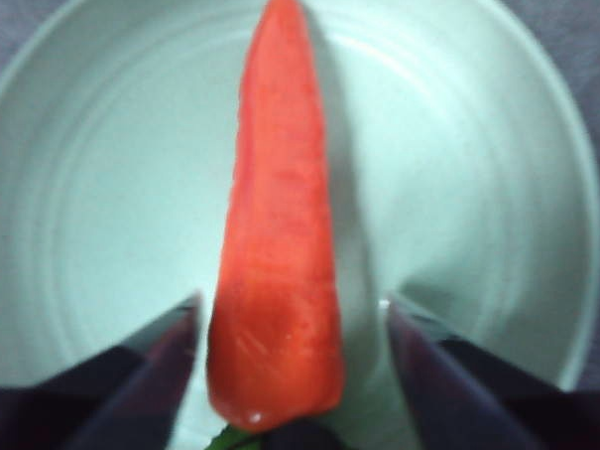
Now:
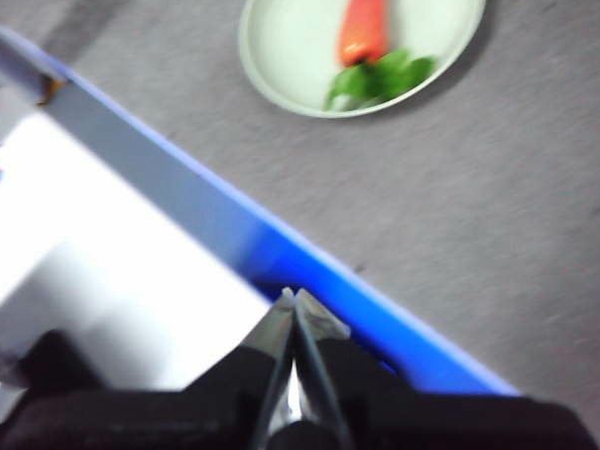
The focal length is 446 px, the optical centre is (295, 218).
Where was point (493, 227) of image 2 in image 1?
out of view
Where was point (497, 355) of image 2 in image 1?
out of view
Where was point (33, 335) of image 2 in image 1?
out of view
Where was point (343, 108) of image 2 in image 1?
out of view
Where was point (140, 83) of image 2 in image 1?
out of view
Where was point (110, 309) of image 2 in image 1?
out of view
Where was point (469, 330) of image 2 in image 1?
out of view
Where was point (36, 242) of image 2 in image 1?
out of view
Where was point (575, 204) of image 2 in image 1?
out of view
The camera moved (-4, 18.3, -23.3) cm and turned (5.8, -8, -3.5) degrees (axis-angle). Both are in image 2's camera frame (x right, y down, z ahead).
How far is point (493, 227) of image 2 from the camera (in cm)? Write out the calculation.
Match in image 1: out of view, so can't triangulate
Depth by eye ~ 30.9 cm
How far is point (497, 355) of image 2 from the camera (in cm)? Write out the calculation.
Match in image 1: out of view, so can't triangulate
Depth by eye ~ 28.6 cm
